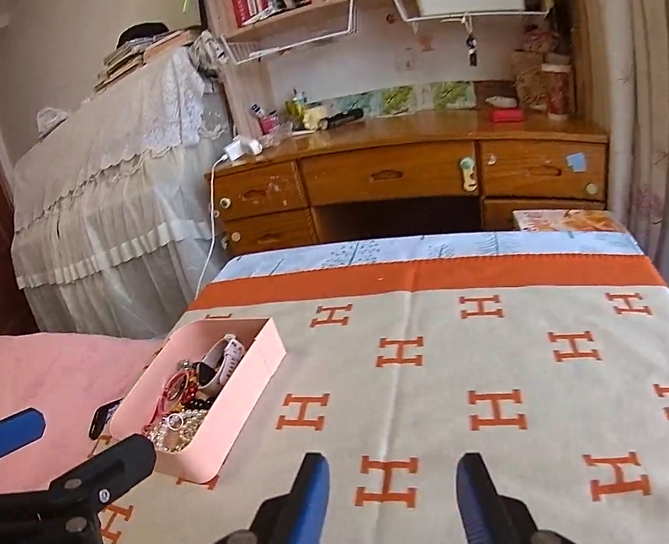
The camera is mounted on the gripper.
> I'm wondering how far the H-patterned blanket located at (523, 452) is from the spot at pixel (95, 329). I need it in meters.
Approximately 1.94 meters
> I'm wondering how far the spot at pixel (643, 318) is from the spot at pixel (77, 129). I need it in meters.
Approximately 2.05 meters
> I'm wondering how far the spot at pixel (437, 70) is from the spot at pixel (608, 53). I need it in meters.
Approximately 0.74 meters
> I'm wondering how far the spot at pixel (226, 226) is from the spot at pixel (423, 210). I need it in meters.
Approximately 0.65 meters
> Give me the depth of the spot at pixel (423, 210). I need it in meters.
Approximately 1.17 meters
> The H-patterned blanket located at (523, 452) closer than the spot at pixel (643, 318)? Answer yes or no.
Yes
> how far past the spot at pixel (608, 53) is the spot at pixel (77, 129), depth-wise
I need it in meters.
Approximately 0.82 meters
